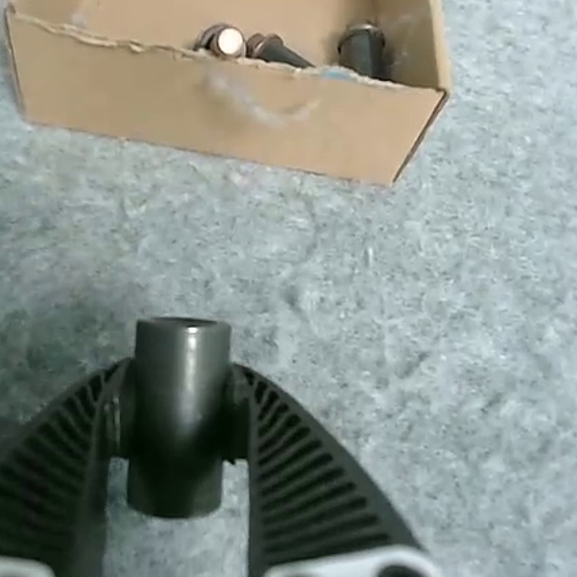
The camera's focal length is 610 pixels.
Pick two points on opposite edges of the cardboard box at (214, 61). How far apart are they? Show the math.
Physical size ≈ 15.1 cm
Opposite edges: (12, 61), (448, 61)
Size in the image = 448 - 12 = 436 px
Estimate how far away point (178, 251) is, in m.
0.214
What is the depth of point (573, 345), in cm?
21.4
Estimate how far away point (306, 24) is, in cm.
29.2
